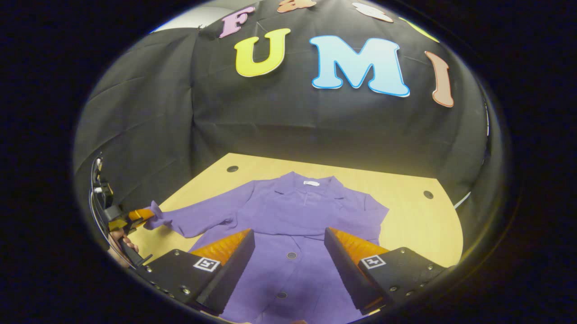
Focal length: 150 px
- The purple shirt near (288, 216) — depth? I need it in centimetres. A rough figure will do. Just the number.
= 35
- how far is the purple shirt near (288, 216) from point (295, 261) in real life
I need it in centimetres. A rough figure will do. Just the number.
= 14
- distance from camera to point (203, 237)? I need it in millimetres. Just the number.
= 261
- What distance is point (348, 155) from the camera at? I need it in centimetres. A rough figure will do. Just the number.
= 54
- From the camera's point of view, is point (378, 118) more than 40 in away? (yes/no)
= No.
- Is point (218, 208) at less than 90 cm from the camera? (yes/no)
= Yes.
